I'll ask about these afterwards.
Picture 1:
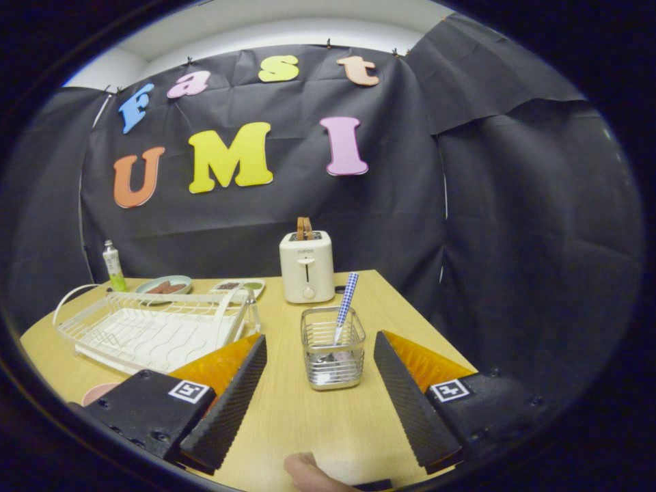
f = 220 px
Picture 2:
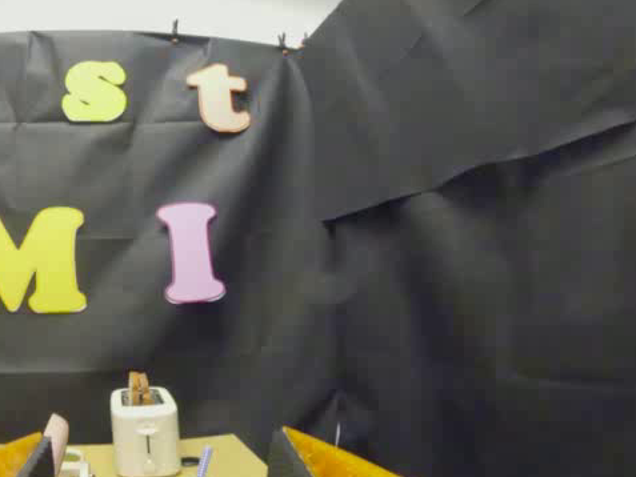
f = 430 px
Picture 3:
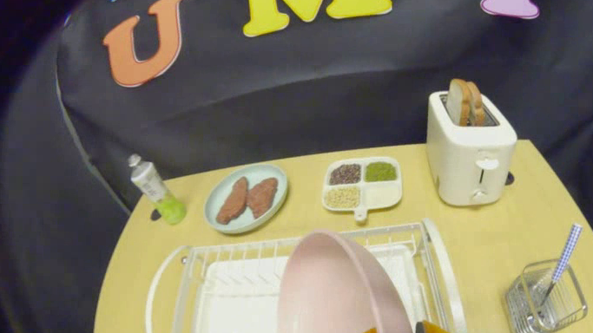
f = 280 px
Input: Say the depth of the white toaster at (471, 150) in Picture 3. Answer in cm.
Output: 37.8 cm
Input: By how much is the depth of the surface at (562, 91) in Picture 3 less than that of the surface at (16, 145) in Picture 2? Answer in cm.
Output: 40.8 cm
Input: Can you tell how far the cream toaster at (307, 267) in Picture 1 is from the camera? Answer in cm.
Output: 48.9 cm
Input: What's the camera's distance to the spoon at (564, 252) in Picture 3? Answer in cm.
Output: 19.3 cm
